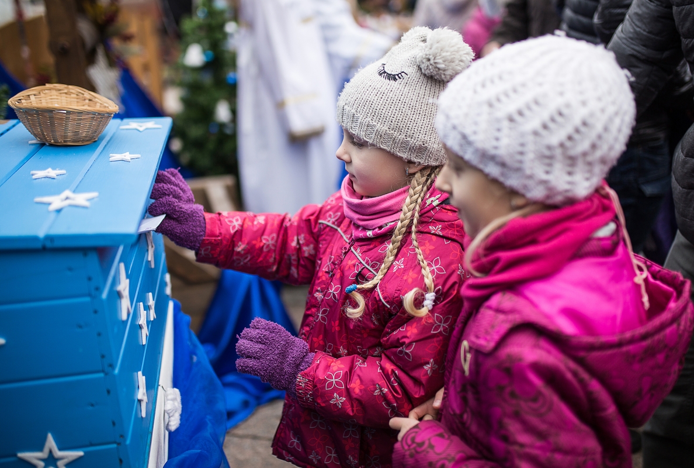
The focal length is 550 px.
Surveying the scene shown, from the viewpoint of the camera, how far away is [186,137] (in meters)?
4.68

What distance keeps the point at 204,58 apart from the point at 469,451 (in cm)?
404

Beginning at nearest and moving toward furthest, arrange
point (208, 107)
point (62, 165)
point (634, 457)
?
point (62, 165) < point (634, 457) < point (208, 107)

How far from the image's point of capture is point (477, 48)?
14.6ft

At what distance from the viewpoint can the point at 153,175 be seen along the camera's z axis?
137 cm

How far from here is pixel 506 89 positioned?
3.48ft

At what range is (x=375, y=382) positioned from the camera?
1406 mm

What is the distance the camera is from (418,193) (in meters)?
1.50

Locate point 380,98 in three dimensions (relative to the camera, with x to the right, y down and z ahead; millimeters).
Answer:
(88, -362, 1482)

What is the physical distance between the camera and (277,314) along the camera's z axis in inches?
122

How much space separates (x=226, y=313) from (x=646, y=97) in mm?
2263

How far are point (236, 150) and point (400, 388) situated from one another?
359 cm

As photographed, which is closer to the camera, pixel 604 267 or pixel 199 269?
pixel 604 267

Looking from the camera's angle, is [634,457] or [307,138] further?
[307,138]

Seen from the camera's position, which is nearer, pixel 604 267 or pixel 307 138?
pixel 604 267

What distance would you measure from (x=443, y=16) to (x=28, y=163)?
4.65 metres

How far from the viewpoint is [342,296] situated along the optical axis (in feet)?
5.11

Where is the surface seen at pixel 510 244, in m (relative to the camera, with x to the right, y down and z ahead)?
(0.34, 0.02, 1.14)

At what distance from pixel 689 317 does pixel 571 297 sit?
1.14ft

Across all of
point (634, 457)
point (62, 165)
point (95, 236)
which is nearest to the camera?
point (95, 236)

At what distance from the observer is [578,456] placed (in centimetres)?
107

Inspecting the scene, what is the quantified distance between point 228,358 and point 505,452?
7.08 ft

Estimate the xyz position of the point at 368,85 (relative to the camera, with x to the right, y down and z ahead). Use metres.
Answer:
(0.06, -0.41, 1.51)
